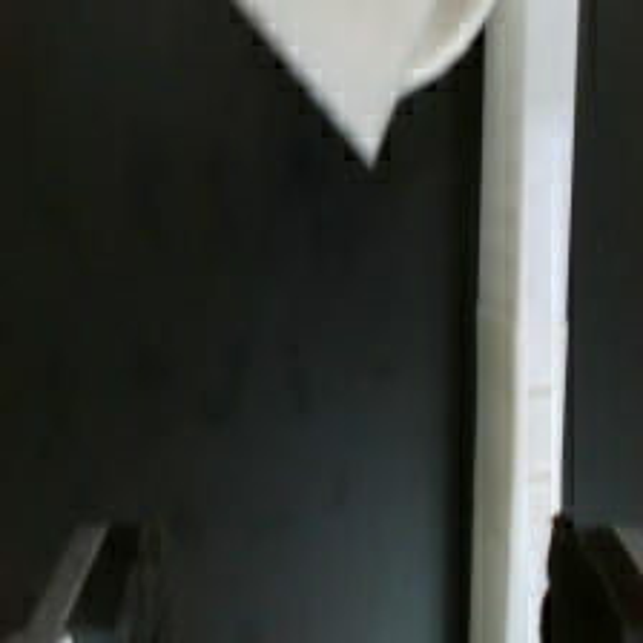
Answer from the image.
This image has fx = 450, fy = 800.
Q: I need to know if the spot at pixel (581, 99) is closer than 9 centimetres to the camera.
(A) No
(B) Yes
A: A
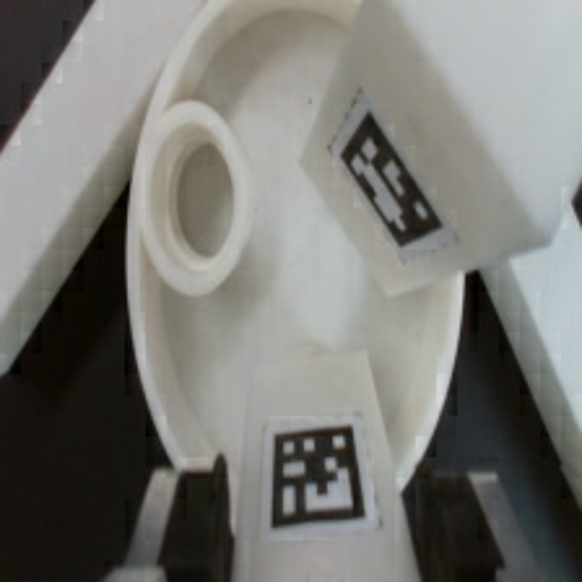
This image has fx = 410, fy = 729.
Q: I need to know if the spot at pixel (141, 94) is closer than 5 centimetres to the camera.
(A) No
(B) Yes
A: A
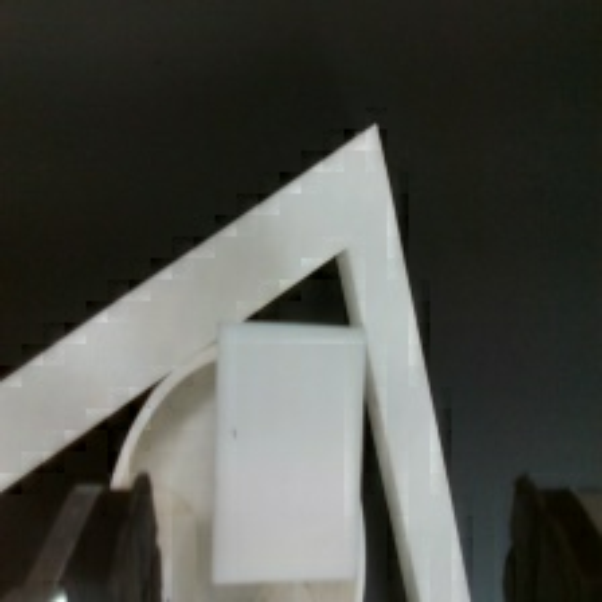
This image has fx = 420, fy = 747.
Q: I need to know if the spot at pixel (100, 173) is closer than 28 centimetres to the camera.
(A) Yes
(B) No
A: A
